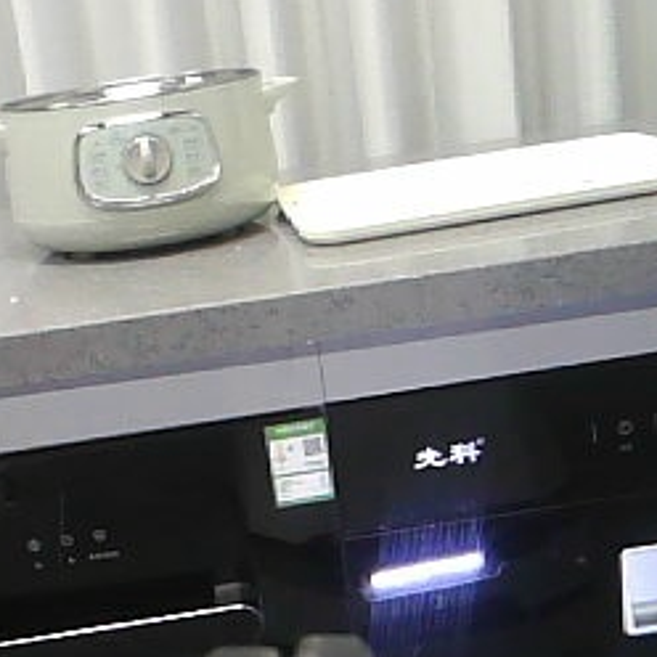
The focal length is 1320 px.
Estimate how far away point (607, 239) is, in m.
0.95
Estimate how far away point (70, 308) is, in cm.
96.9
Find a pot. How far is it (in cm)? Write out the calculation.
Position in the image: (144, 162)
Edge pixels: (9, 186), (272, 138)
Size in the image = √((272 - 9)² + (186 - 138)²) = 267 px
True size ≈ 23.0 cm
Distance = focal length · true size / size in the image = 1320 · 23.0 / 267 = 113.7 cm
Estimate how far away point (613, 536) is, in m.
1.01
